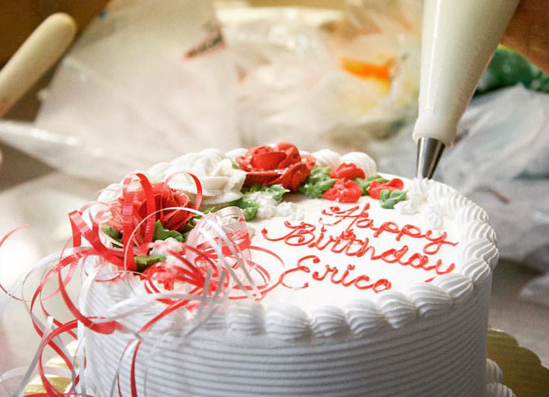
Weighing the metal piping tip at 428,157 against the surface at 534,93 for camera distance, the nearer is the metal piping tip at 428,157.
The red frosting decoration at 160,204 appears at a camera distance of 58.3 cm.
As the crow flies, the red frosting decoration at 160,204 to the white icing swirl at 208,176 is 5.0 cm.
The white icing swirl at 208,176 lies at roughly 62.5 cm from the camera.
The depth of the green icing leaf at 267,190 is 64.3 cm.
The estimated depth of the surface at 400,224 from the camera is 61.8 cm.
